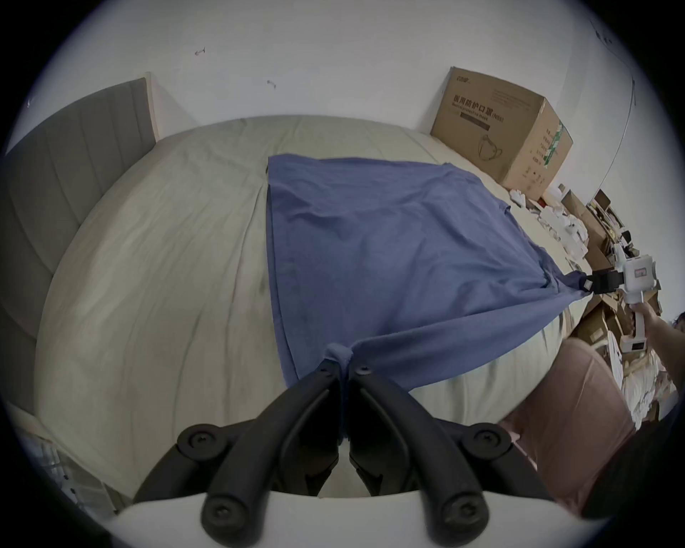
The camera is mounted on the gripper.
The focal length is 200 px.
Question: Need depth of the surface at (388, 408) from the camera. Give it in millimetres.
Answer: 63 millimetres

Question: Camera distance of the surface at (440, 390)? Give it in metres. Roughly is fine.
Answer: 0.16 metres

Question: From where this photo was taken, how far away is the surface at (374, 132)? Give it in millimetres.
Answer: 674 millimetres

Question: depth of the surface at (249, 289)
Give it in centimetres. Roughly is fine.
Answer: 19 centimetres

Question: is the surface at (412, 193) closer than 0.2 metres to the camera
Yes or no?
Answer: no

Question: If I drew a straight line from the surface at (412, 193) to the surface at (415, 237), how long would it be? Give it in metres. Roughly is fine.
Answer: 0.12 metres

